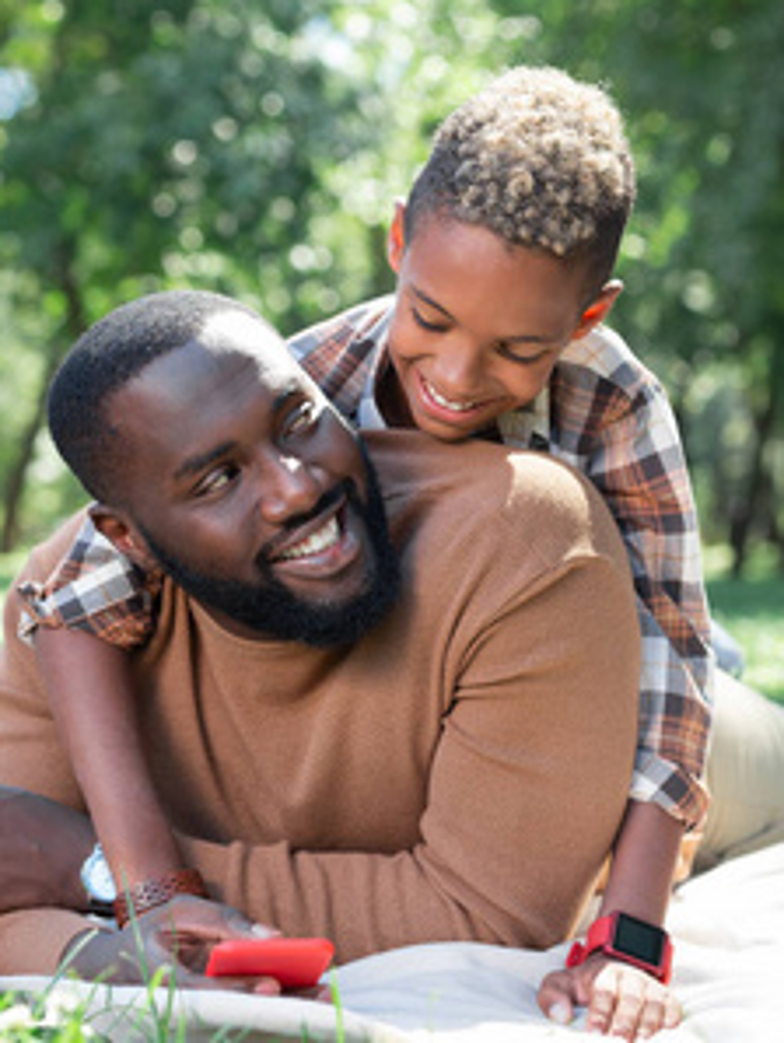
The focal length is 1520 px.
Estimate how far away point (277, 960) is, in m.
2.33
